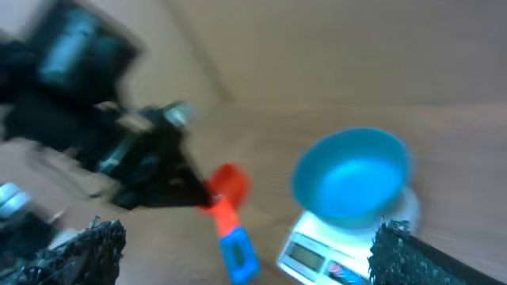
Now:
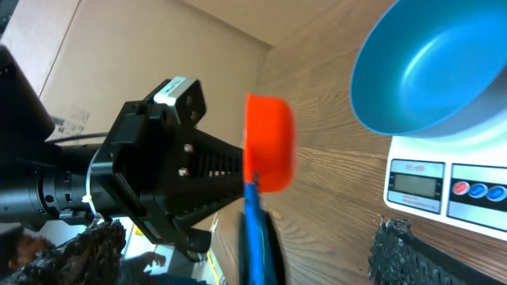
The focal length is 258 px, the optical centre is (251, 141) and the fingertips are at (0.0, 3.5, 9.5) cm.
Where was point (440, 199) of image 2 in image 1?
[318, 271]
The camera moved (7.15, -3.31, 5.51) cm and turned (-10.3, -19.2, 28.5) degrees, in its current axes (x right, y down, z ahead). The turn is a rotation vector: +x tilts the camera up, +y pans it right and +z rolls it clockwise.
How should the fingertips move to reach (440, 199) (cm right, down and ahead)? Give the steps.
Same point in image 1: (318, 271)
Lens distortion: small
Without the rotation = (318, 271) rotated by (10.3, 19.2, -28.5) degrees = (466, 162)
Disparity in y = 162 - 199 = -37 px
Pixels from centre = 162 - 141 = 21 px
Depth = (focal length * move down - pixels from centre * move ahead) / disparity = (258 * (-3.31) - 21 * 5.51) / (-37) = (-853.98 - 115.71) / (-37) = -969.69 / (-37) = 26.2 cm
Right of the camera: about 19.5 cm
Down from the camera: about 5.9 cm
From the fingertips = (right, down, depth) - fingertips = (19.5, 5.9, 26.2) - (0.0, 3.5, 9.5) = (19.5, 2.4, 16.7) cm
Between the fingers? no
